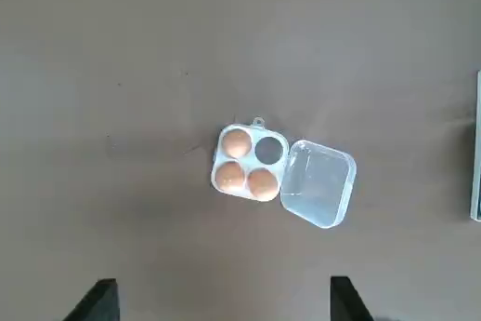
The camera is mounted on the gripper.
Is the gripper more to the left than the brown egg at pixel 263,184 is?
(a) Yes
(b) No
a
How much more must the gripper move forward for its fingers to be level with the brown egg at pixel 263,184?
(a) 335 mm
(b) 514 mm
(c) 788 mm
a
